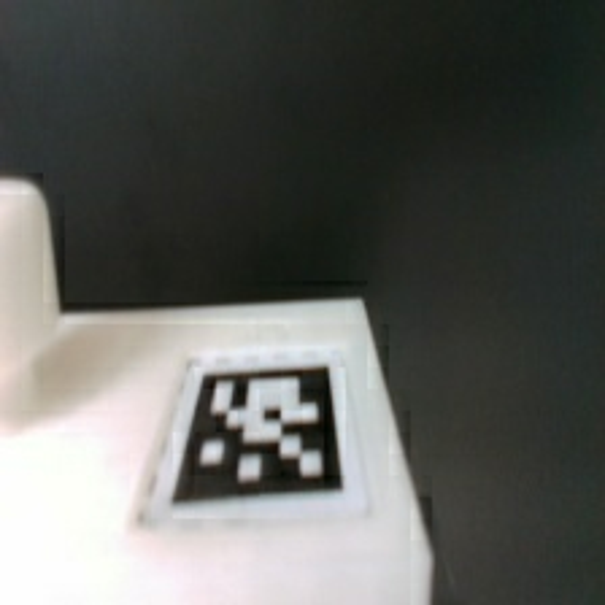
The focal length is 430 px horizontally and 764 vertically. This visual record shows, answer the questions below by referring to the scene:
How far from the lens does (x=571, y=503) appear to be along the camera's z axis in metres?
0.12

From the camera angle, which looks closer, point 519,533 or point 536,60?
point 536,60

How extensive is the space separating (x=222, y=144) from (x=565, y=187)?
0.09 meters

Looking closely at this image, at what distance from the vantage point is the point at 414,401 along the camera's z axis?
115mm

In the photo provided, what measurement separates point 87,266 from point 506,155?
4.06 inches

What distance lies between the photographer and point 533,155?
0.11 metres

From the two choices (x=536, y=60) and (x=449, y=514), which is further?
(x=449, y=514)

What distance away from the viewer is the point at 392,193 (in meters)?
0.10

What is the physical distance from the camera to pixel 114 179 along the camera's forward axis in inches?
3.95

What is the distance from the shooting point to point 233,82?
9.8 centimetres

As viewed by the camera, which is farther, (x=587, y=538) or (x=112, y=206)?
(x=587, y=538)

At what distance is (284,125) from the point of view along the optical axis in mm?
101

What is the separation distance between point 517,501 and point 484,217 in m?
0.05

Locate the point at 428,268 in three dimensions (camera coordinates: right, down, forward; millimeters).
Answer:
(31, -4, 109)

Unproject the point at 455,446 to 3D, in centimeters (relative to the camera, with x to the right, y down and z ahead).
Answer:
(4.1, 2.3, 11.8)

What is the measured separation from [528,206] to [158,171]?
0.09 metres

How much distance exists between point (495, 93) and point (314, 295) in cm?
5.1

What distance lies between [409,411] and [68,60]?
0.10 metres

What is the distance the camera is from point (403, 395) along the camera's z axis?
0.12 meters

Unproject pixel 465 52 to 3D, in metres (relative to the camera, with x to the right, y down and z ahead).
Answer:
(0.037, -0.032, 0.100)

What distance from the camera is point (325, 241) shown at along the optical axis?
0.11 meters
